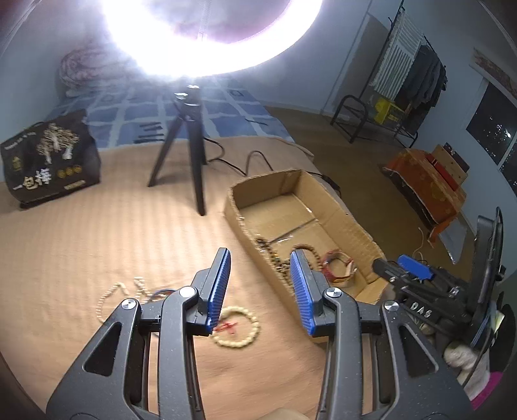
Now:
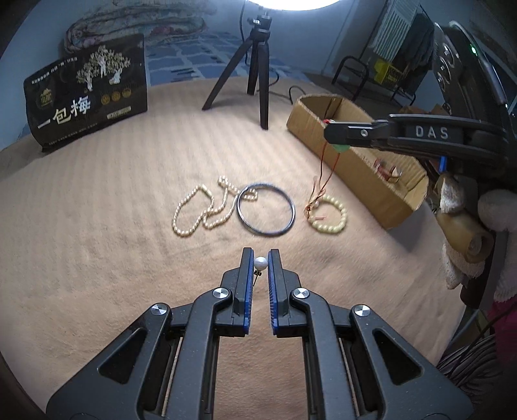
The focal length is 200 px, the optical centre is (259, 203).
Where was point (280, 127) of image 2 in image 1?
[219, 212]
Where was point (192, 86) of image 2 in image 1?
[144, 155]
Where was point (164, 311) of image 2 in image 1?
on the gripper
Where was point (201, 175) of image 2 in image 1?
[122, 271]
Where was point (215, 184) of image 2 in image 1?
[132, 282]
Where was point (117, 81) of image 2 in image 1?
[69, 157]
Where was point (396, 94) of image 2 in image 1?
[398, 134]
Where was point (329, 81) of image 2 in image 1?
[328, 121]
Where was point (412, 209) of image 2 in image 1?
hidden
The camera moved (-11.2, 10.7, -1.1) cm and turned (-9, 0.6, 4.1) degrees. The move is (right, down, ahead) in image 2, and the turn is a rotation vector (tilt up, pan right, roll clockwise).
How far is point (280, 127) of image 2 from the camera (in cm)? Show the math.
Match in image 1: (219, 212)
Lens distortion: too large to triangulate
Depth by eye ≈ 34.5 cm
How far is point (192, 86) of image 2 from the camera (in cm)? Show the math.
Match in image 1: (144, 155)
Lens distortion: too large to triangulate
Depth by eye ≈ 36.6 cm
